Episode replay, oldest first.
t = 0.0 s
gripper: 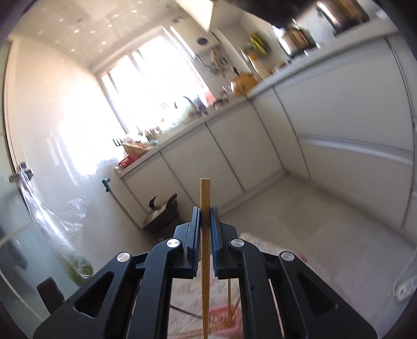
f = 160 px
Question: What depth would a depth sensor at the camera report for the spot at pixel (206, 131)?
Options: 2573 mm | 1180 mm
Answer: 1180 mm

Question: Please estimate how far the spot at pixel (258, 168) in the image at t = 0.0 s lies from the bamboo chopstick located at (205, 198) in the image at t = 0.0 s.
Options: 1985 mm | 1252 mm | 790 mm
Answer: 1252 mm

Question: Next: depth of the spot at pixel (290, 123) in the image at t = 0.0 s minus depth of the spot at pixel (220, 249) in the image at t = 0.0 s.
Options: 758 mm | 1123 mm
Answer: 758 mm

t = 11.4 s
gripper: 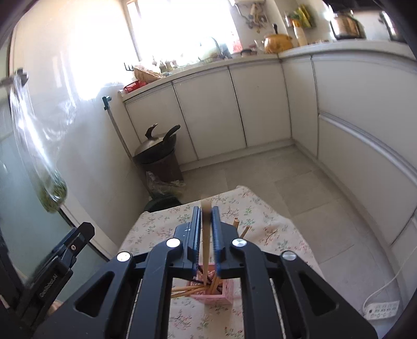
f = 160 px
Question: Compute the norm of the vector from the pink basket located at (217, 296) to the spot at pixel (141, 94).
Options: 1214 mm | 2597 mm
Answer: 1214 mm

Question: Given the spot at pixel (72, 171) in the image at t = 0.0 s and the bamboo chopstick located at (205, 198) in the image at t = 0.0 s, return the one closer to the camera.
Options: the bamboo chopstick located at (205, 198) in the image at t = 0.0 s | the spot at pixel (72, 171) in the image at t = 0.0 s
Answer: the bamboo chopstick located at (205, 198) in the image at t = 0.0 s

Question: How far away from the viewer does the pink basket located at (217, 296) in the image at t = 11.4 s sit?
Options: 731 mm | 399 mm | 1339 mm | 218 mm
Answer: 218 mm

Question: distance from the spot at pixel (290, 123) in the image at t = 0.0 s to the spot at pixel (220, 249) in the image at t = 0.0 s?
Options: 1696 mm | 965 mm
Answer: 965 mm

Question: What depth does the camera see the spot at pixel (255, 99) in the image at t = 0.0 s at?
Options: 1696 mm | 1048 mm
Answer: 1048 mm

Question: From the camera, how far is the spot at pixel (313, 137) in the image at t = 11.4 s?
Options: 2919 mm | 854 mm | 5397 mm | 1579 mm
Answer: 854 mm

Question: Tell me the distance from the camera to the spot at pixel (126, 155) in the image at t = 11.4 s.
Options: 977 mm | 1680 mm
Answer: 977 mm

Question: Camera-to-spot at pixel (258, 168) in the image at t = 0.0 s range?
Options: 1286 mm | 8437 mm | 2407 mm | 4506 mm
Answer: 1286 mm

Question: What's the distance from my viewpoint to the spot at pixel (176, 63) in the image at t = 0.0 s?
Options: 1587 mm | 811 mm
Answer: 1587 mm

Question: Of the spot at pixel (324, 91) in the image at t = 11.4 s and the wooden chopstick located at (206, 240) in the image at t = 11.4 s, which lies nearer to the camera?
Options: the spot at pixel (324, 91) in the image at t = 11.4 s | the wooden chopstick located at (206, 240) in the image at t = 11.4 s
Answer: the wooden chopstick located at (206, 240) in the image at t = 11.4 s

